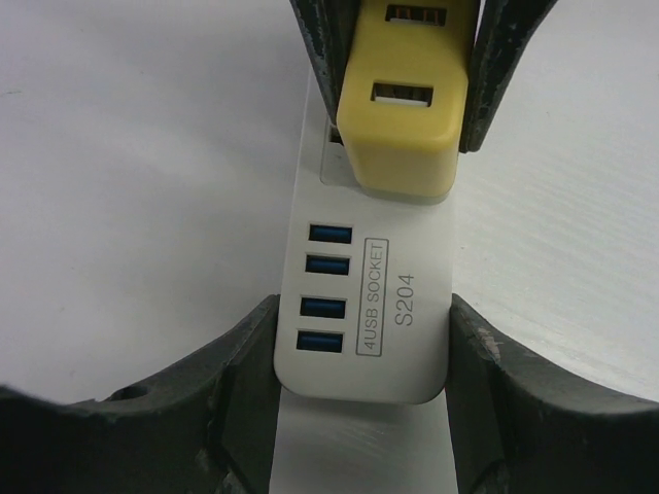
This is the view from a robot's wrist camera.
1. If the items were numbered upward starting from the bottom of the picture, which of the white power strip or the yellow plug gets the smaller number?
The white power strip
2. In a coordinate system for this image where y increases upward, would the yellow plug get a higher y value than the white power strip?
Yes
